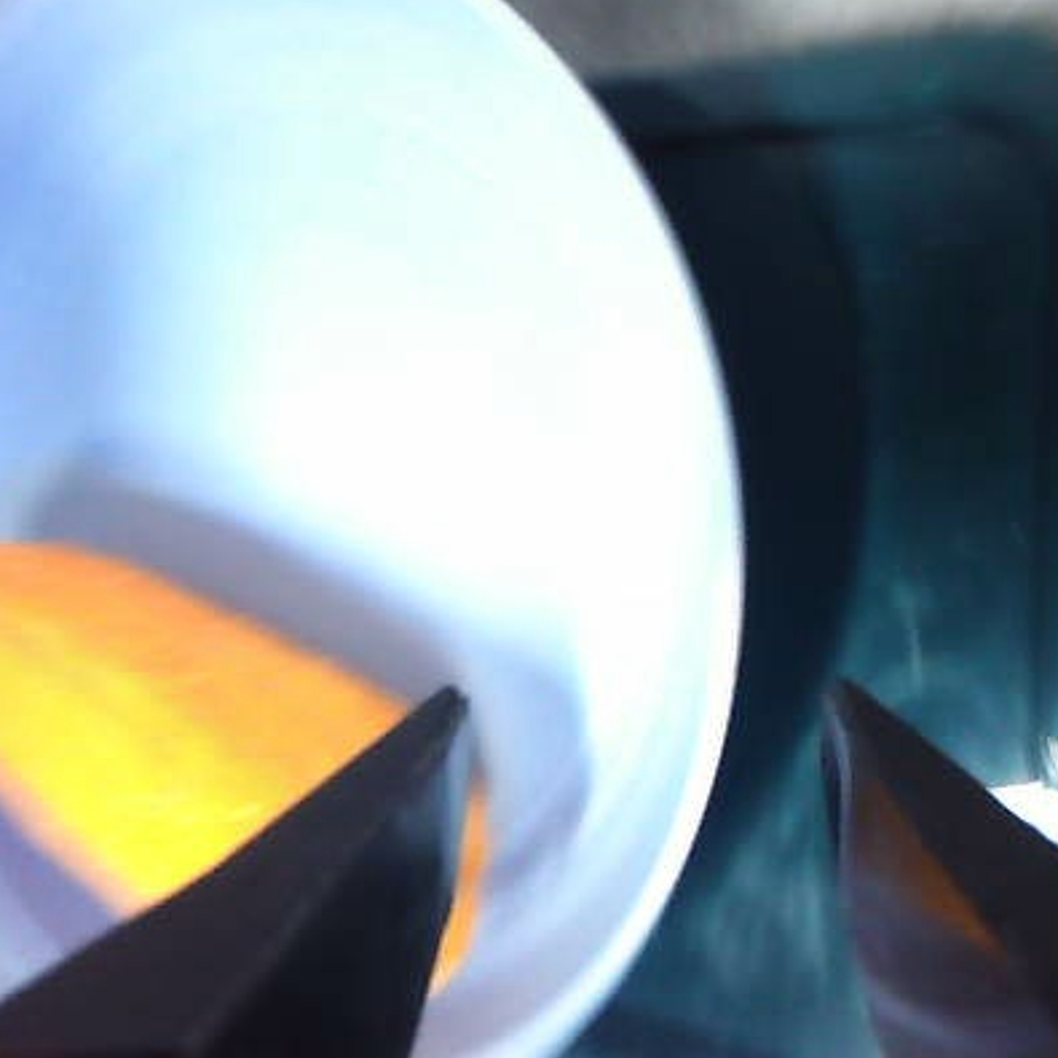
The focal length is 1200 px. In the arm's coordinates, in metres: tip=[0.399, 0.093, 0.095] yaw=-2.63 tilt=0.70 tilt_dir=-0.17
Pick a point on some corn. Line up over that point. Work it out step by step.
Corn: pixel (116, 732)
Spot straight below the gripper: (879, 656)
Offset right in the image: about -0.107 m
Offset up in the image: about -0.015 m
Image right, in the arm's axes = (cos(yaw), sin(yaw)) = (cos(-2.63), sin(-2.63)) = (-0.872, -0.490)
Image up, in the arm's axes = (-sin(yaw), cos(yaw)) = (0.490, -0.872)
Move = offset right * image right + offset up * image up = -0.107 * (-0.872, -0.490) + (-0.015) * (0.490, -0.872) = (0.086, 0.066) m
Goal = tip + move = (0.399, 0.093) + (0.086, 0.066) = (0.485, 0.159) m
Distance to move = sqrt(0.086^2 + 0.066^2) = 0.108 m
Lined up to begin with (within 0.02 m)? 0.108 >= 0.02, so no
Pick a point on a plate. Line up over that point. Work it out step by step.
Plate: pixel (304, 277)
Spot straight below the gripper: (879, 656)
Offset right in the image: about -0.105 m
Offset up in the image: about 0.062 m
Image right, in the arm's axes = (cos(yaw), sin(yaw)) = (cos(-2.63), sin(-2.63)) = (-0.872, -0.490)
Image up, in the arm's axes = (-sin(yaw), cos(yaw)) = (0.490, -0.872)
Move = offset right * image right + offset up * image up = -0.105 * (-0.872, -0.490) + 0.062 * (0.490, -0.872) = (0.122, -0.003) m
Goal = tip + move = (0.399, 0.093) + (0.122, -0.003) = (0.521, 0.090) m
Distance to move = sqrt(0.122^2 + (-0.003)^2) = 0.122 m
Lined up to begin with (within 0.02 m)? 0.122 >= 0.02, so no
